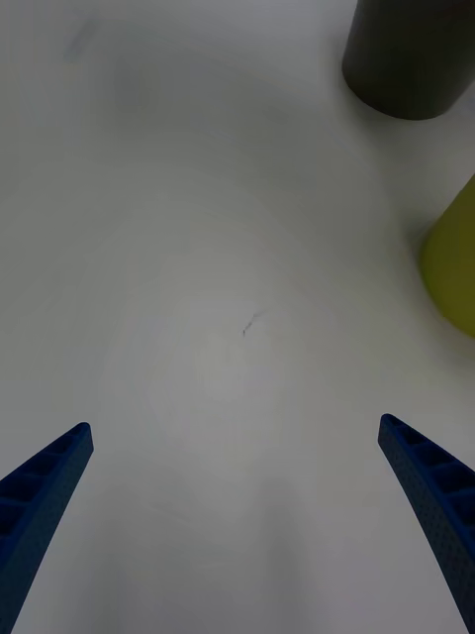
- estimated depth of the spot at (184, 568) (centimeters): 27.6
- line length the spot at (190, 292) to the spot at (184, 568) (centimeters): 22.0
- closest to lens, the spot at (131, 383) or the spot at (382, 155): spot at (131, 383)
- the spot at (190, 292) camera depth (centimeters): 36.0
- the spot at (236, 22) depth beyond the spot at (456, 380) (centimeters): 15.3
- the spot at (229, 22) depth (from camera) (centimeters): 51.5
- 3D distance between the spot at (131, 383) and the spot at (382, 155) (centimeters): 39.1
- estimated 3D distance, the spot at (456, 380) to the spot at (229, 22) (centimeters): 52.8
